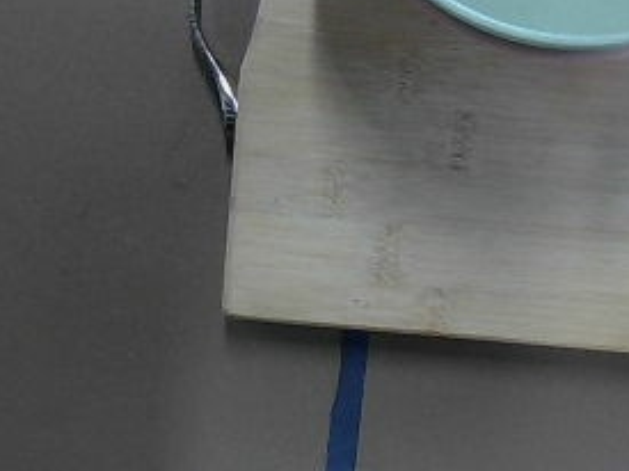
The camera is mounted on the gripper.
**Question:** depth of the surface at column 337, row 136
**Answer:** 13.2 in

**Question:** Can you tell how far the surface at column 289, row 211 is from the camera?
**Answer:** 13.3 in

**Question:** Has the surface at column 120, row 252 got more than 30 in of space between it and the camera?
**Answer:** no

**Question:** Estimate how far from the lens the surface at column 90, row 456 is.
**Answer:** 13.7 in

